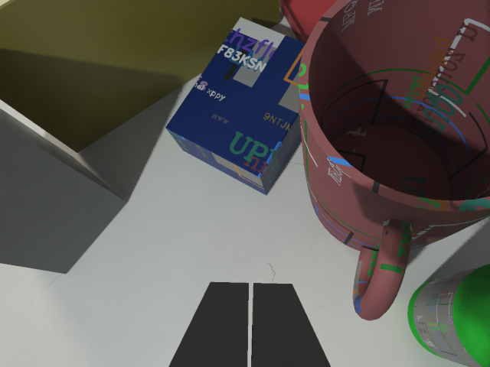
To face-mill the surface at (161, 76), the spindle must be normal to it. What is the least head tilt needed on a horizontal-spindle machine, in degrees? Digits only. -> 0
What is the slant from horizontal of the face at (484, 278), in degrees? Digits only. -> 72
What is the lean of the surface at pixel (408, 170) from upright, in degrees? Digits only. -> 90
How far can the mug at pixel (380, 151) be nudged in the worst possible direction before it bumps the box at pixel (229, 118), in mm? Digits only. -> 13
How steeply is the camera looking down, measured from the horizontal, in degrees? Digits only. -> 70
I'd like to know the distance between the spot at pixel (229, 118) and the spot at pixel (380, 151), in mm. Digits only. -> 98
